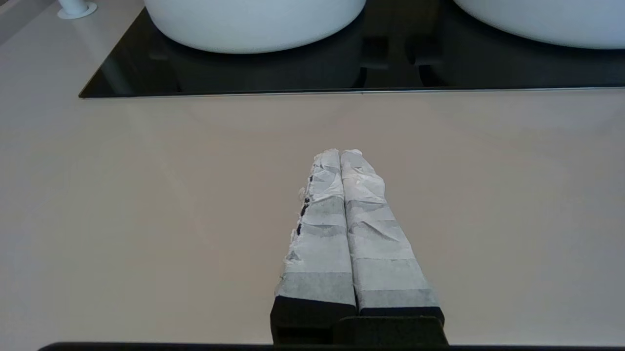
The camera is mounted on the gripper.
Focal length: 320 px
**From where the camera stands, is pixel x=370, y=226 or pixel x=607, y=130 closer?**
pixel x=370, y=226

**Guess how far pixel x=52, y=315 is from the lens.**
about 8.6 inches

**In the actual world, pixel x=273, y=102 is how far from pixel x=607, y=130?**
about 13.2 inches

**quick check: pixel x=124, y=30 or pixel x=597, y=101 closer to cam?**
pixel x=597, y=101

**Answer this for the image: pixel x=273, y=102 closer to the camera than pixel x=242, y=185? Write 1 for yes and 0 for no.**
0

